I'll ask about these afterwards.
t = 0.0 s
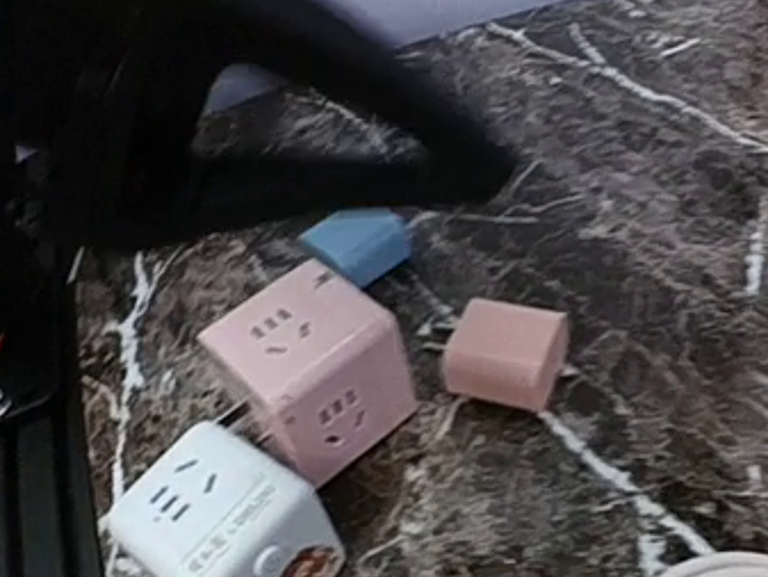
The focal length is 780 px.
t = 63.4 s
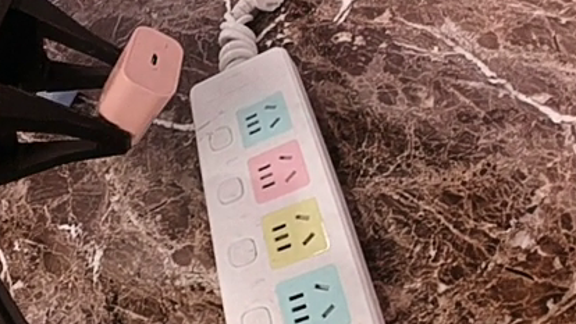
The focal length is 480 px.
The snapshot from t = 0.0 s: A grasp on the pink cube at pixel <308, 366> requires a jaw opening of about 6.3 centimeters.
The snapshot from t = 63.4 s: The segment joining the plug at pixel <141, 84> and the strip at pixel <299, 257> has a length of 12.0 centimeters.
